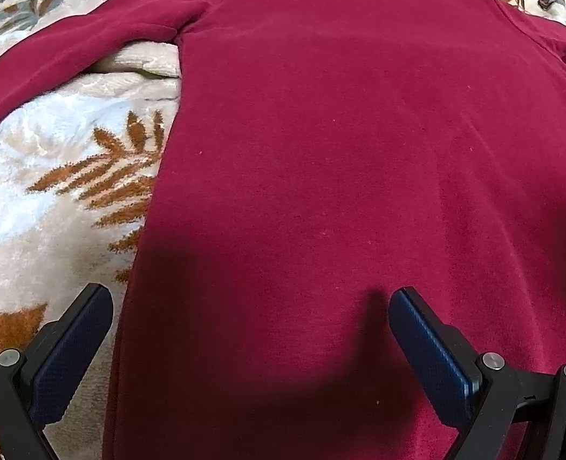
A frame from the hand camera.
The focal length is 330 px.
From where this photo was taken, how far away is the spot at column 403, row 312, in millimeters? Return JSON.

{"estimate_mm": 109}

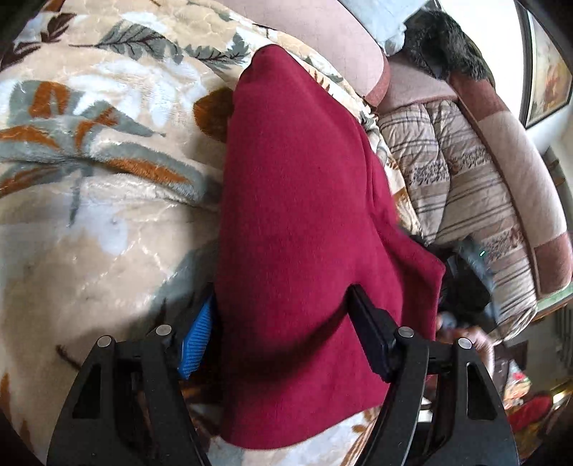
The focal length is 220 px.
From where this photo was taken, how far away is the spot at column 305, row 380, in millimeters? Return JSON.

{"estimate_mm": 87}

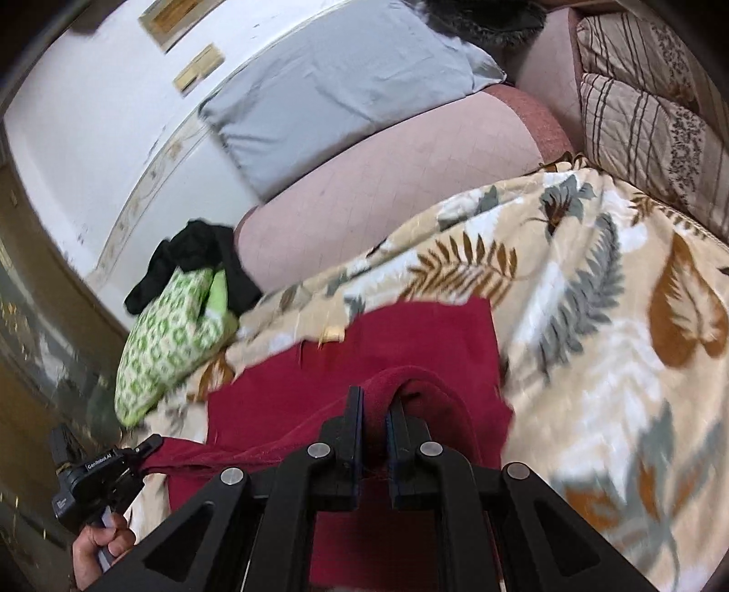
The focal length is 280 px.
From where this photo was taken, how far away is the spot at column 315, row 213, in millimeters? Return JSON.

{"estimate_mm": 494}

